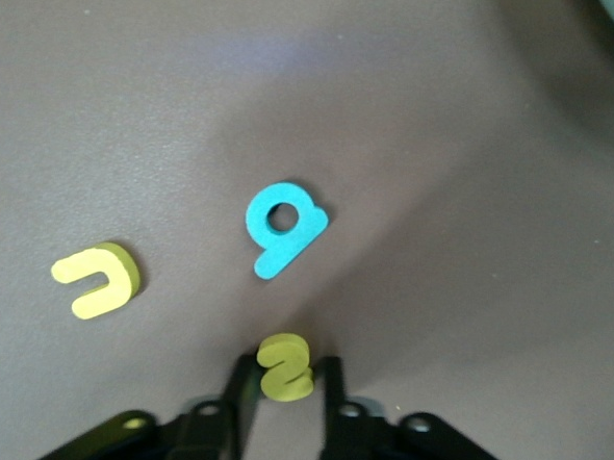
Looking through the camera, the spot at (317, 308) is about 15.0 cm away.
The camera is separated from the spot at (70, 78) by 13.3 cm.
The spot at (107, 255) is at a depth of 13.8 cm.
In this image, the depth of the spot at (505, 34) is roughly 13.0 cm.
The camera is separated from the spot at (14, 174) by 14.0 cm.
The camera is separated from the spot at (359, 46) by 13.1 cm.
